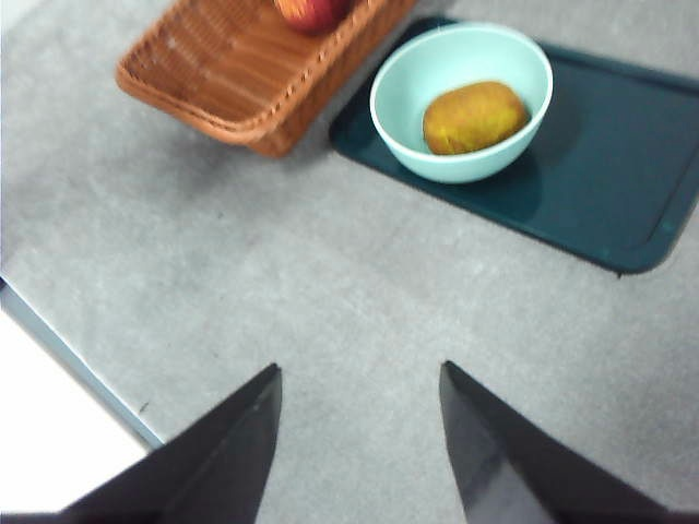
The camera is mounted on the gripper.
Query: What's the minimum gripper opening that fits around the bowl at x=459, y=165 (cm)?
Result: Roughly 12.2 cm.
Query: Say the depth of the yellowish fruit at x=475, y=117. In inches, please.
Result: I'd say 13.2 in.
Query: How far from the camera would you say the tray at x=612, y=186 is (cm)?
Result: The depth is 33.5 cm.
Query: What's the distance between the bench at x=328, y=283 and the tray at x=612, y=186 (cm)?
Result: About 20.6 cm.
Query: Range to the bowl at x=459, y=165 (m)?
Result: Around 0.319 m.
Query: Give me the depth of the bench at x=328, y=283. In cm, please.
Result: Roughly 35.7 cm.
